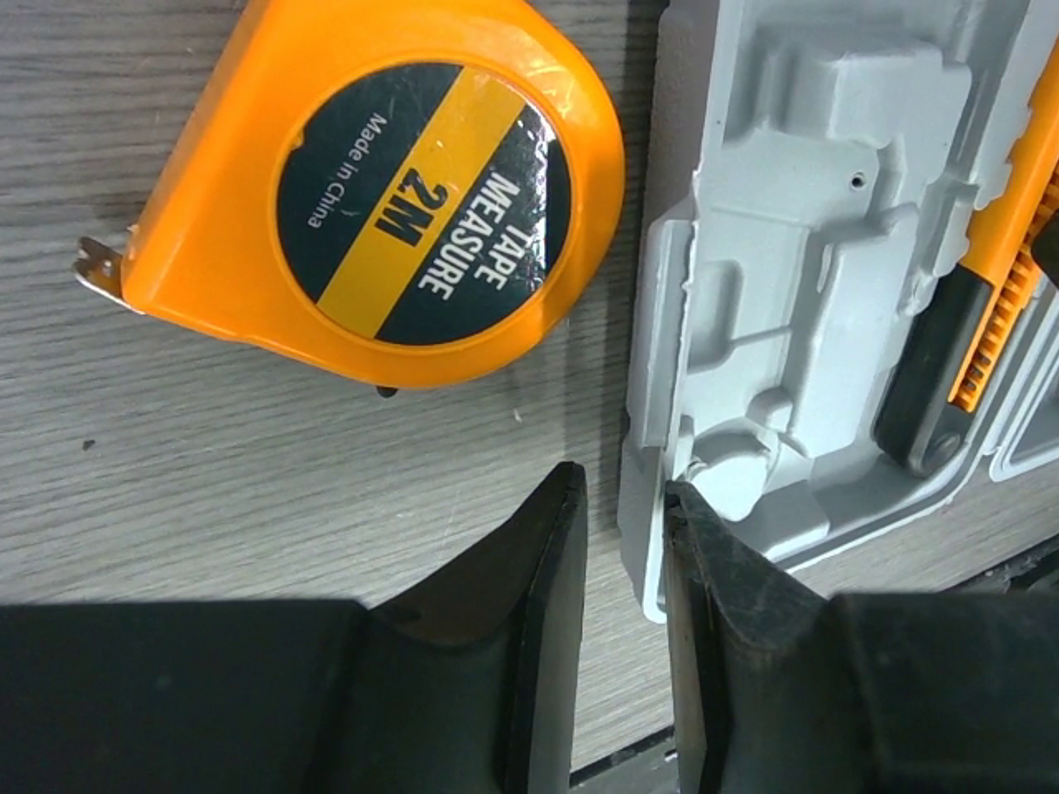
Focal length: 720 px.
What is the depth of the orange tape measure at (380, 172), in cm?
9.7
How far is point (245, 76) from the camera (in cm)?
8.1
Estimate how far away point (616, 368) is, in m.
0.16
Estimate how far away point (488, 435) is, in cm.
15.3
